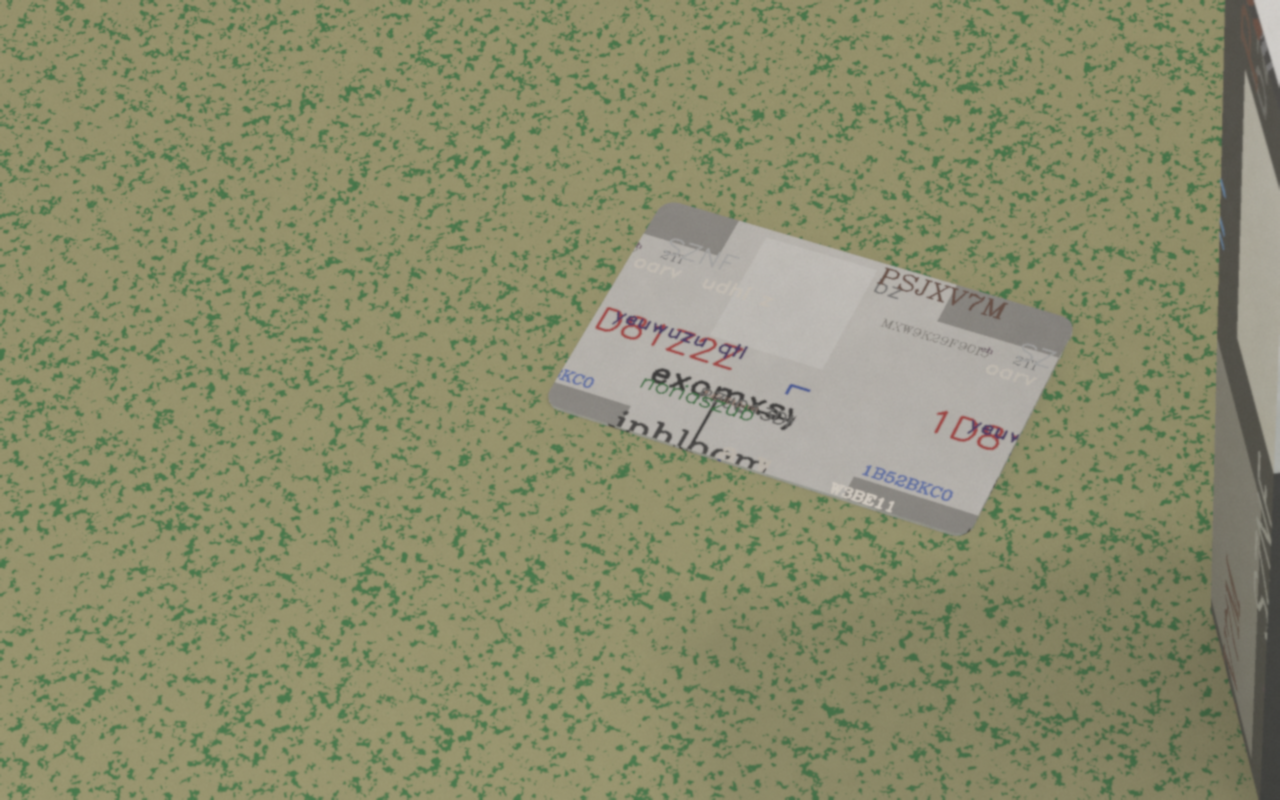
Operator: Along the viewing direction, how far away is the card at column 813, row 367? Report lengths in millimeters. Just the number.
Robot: 750
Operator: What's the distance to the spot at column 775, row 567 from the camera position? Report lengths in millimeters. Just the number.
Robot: 724
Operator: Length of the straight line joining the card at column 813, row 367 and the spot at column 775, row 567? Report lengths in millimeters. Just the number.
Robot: 46
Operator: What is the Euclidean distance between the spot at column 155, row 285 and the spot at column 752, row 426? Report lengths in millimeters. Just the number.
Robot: 124
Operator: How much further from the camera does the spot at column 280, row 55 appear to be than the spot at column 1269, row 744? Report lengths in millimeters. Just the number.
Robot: 148
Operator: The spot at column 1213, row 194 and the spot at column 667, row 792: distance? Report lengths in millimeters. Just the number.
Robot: 167
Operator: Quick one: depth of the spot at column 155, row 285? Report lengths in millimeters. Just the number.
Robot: 780
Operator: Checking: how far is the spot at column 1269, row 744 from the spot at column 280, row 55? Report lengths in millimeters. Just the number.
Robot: 264
